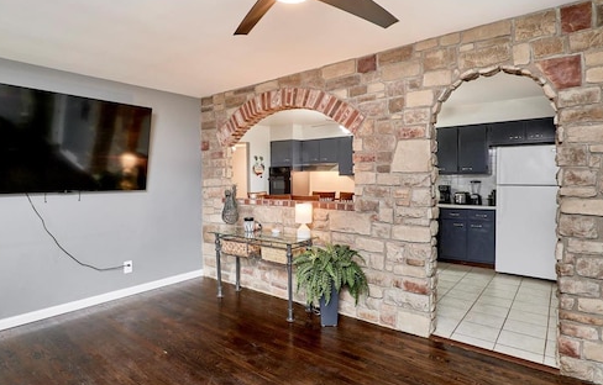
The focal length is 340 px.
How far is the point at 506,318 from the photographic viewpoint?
3.39 meters

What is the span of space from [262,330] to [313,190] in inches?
183

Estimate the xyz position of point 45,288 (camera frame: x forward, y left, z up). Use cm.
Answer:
(327, 251, -93)

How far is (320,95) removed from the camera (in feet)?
11.3

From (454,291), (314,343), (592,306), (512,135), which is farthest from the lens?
(512,135)

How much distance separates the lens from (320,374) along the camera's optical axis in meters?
2.40

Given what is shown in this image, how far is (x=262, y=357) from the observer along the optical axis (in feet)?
8.54

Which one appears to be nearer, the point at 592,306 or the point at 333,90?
the point at 592,306

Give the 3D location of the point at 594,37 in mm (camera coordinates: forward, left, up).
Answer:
(2217, -1851, 987)

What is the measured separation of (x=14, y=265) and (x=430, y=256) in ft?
12.2

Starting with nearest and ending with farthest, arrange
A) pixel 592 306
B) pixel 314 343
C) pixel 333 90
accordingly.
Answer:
pixel 592 306
pixel 314 343
pixel 333 90

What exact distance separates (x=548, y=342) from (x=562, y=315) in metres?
0.64

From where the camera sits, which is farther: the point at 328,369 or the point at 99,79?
the point at 99,79

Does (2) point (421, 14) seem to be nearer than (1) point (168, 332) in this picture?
Yes

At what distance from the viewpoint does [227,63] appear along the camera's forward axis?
3.19 m

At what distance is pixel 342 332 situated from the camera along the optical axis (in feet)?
9.95

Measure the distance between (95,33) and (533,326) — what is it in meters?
4.39

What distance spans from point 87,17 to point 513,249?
5.36 metres

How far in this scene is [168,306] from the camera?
3.56 m

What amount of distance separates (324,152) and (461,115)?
8.19 feet

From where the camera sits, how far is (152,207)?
162 inches

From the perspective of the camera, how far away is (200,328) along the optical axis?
3061 millimetres

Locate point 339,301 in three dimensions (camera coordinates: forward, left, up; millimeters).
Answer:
(3301, -346, -1022)
